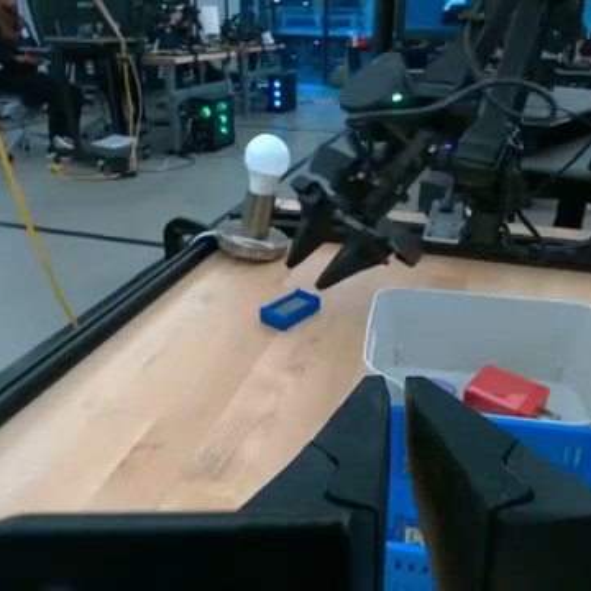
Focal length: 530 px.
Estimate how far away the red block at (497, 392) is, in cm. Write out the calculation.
Actual size ≈ 5.8 cm
Edge pixels: (471, 382), (543, 410)
Size in the image = √((543 − 471)² + (410 − 382)²) = 77 px
Distance from the camera = focal length × actual size ÷ size in the image = 530 × 5.8 ÷ 77 = 39.9 cm
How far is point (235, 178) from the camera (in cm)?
410.5
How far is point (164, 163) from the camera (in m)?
4.456
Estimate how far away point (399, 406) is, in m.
0.363
